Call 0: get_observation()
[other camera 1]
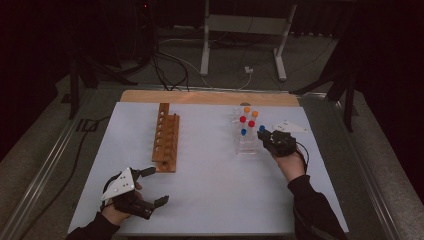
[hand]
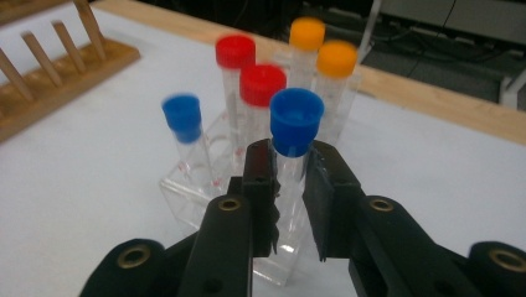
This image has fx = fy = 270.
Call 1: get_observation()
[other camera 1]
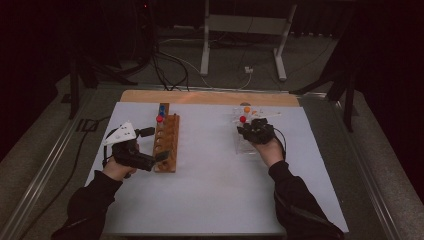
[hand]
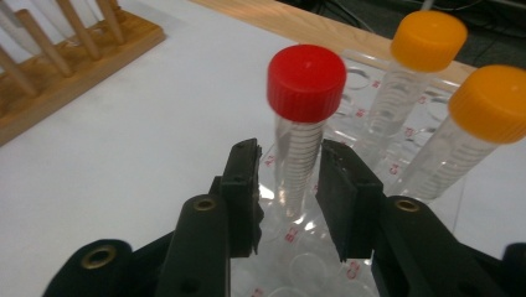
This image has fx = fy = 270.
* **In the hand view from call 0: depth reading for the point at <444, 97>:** 349 millimetres.
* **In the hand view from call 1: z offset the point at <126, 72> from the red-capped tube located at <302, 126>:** 194 millimetres.
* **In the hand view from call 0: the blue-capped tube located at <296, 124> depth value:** 71 millimetres.
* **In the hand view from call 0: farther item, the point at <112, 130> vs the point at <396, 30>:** The point at <396, 30>.
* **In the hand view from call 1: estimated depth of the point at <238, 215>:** 76 millimetres.
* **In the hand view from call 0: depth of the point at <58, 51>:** 371 millimetres.
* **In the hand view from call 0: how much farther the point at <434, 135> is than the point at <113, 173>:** 39 millimetres.
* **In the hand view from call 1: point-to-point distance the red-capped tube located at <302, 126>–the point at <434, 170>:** 57 millimetres.
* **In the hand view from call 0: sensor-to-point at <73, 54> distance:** 290 millimetres.
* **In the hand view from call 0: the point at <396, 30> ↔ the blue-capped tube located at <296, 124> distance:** 2059 millimetres.
